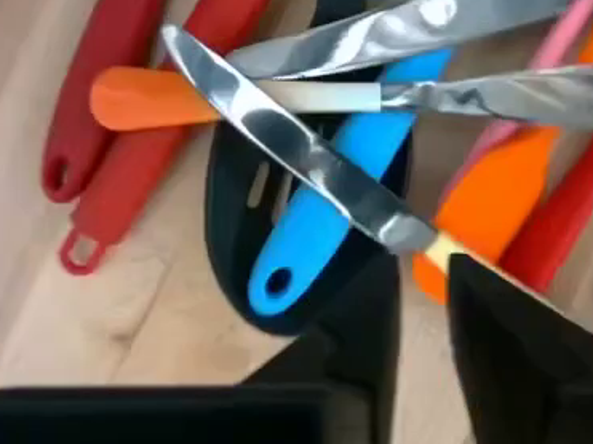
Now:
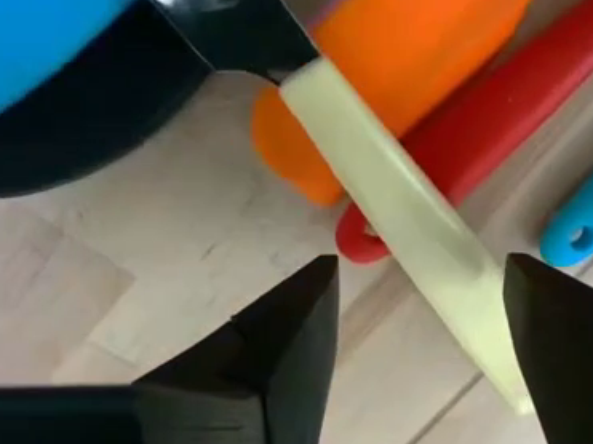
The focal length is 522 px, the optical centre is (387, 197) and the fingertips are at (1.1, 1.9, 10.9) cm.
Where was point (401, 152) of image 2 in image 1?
[496, 268]
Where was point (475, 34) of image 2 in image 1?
[525, 195]
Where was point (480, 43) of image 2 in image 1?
[525, 199]
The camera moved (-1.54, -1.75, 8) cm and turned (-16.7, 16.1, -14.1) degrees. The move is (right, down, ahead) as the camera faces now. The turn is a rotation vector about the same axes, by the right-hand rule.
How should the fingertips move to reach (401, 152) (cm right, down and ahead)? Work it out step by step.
In image 1: (496, 268)
Lens distortion: small
With the camera's turn undone = (496, 268) rotated by (16.7, -16.1, 14.1) degrees = (347, 121)
Disparity in x = 347 − 401 = -54 px
Pixels from centre = 347 − 387 = -40 px
Depth = (focal length × move right − pixels from centre × move ahead) / disparity = (522 × (-1.54) − (-40) × 8) / (-54) = (-803.88 − (-320)) / (-54) = -483.88 / (-54) = 9.0 cm
Right of the camera = (x − centre x) × depth / focal length = (401 − 387) × 9.0 / 522 = 0.2 cm
Down from the camera = (y − centre y) × depth / focal length = (152 − 197) × 9.0 / 522 = -0.8 cm
From the fingertips = (right, down, depth) − fingertips = (0.2, -0.8, 9.0) − (1.1, 1.9, 10.9) = (-0.9, -2.7, -1.9) cm
Would the fingertips close on that exact spot? no
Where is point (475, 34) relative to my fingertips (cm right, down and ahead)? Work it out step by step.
In image 1: (525, 195)
Lens distortion: small
With the camera's turn undone = (525, 195) rotated by (16.7, -16.1, 14.1) degrees = (393, 58)
Disparity in x = 393 − 475 = -82 px
Pixels from centre = 393 − 387 = 6 px
Depth = (focal length × move right − pixels from centre × move ahead) / disparity = (522 × (-1.54) − 6 × 8) / (-82) = (-803.88 − 48) / (-82) = -851.88 / (-82) = 10.4 cm
Right of the camera = (x − centre x) × depth / focal length = (475 − 387) × 10.4 / 522 = 1.8 cm
Down from the camera = (y − centre y) × depth / focal length = (34 − 197) × 10.4 / 522 = -3.2 cm
From the fingertips = (right, down, depth) − fingertips = (1.8, -3.2, 10.4) − (1.1, 1.9, 10.9) = (0.7, -5.1, -0.5) cm
Would the fingertips close on that exact spot? no
